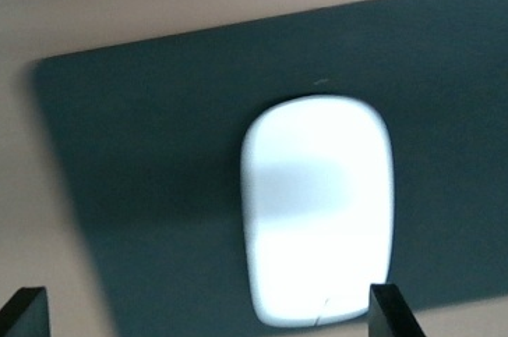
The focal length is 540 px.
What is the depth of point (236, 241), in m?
0.247
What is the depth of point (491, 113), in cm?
23.2
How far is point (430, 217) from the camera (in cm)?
25.0
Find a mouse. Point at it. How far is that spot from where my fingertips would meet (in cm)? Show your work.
Where the fingertips would meet: pixel (211, 295), depth ≈ 16.4 cm
Mouse: pixel (318, 212), depth ≈ 22.2 cm
Ahead = object depth − fingertip depth = 22.2 − 16.4 = 5.8 cm
Right of the fingertips ≈ 4.0 cm
Down from the fingertips ≈ -1.2 cm
Total distance = √(ahead² + right² + down²) = √(5.8² + 4.0² + (-1.2)²) = 7.1 cm
